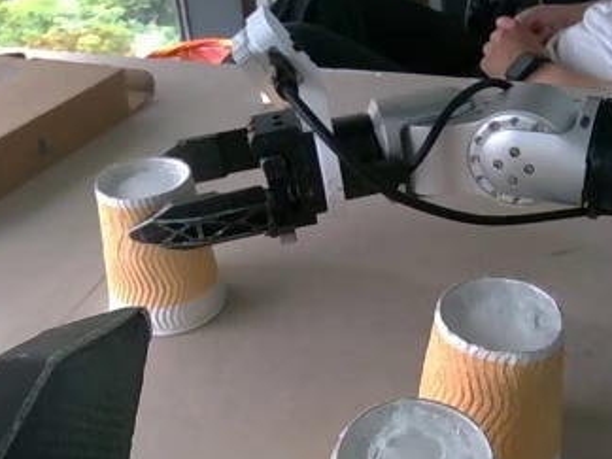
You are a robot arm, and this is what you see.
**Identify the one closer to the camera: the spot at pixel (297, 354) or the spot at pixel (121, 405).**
The spot at pixel (121, 405)

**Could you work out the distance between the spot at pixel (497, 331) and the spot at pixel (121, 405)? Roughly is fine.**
Roughly 9 inches

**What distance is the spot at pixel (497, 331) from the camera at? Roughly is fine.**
Roughly 12 inches

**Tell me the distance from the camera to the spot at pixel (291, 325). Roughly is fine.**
Roughly 17 inches

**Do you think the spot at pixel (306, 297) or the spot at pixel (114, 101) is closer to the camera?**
The spot at pixel (306, 297)

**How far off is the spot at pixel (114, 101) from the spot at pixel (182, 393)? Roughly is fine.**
Roughly 15 inches

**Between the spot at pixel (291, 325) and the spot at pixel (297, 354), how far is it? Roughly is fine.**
Roughly 1 inch

